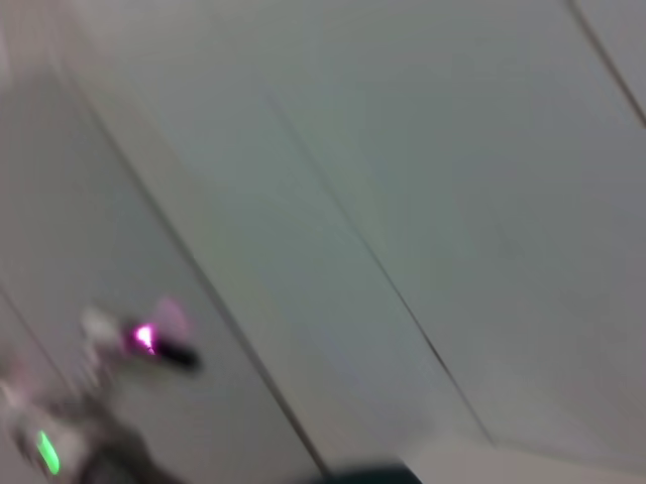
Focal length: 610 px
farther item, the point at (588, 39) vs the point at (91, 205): point at (91, 205)
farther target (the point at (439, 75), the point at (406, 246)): point at (406, 246)
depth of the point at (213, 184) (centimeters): 95
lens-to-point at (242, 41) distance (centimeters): 66
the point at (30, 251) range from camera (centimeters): 129
